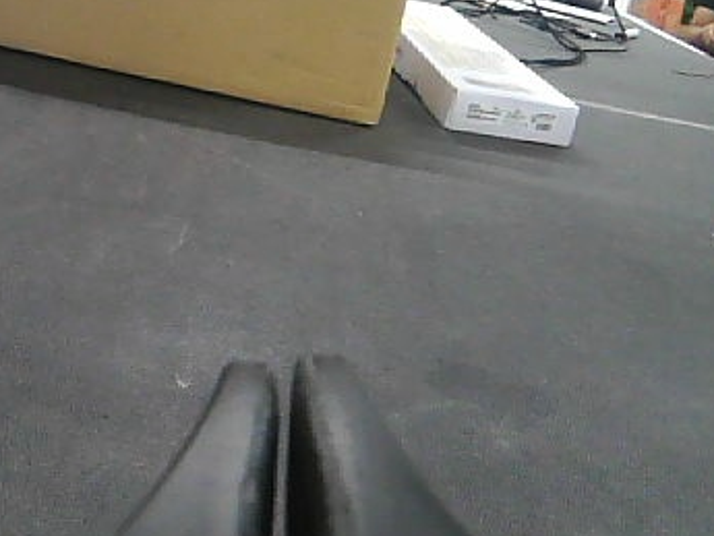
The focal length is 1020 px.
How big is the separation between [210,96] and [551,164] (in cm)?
34.3

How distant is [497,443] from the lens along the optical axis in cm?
51.1

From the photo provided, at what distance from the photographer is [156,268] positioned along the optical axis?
23.72 inches

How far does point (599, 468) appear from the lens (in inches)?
20.16

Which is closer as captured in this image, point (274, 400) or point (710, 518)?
point (274, 400)

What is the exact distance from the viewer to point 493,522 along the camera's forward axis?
452mm

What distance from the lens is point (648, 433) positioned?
55.7 centimetres

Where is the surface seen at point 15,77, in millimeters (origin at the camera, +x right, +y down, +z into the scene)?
(-310, -172, 900)

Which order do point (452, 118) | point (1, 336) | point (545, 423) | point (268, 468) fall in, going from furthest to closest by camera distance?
point (452, 118), point (545, 423), point (1, 336), point (268, 468)

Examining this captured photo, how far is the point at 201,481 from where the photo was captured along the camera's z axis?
89 millimetres

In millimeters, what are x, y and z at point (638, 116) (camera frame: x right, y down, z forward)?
(363, -197, 1341)

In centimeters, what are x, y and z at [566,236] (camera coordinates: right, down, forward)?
(16.4, -2.5, 82.2)

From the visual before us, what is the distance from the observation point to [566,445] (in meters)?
0.526

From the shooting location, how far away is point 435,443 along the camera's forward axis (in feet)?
1.633

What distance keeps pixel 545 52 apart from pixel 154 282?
3.992 ft

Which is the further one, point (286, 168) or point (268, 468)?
point (286, 168)

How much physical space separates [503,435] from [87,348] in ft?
0.687

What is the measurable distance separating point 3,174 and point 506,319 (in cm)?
34.9

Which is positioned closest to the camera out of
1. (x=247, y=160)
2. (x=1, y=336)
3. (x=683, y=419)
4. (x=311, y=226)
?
(x=1, y=336)

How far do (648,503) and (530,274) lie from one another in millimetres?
259

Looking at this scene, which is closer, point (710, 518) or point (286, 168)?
point (710, 518)

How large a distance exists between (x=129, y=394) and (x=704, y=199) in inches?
28.23

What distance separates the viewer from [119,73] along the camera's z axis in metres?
0.987
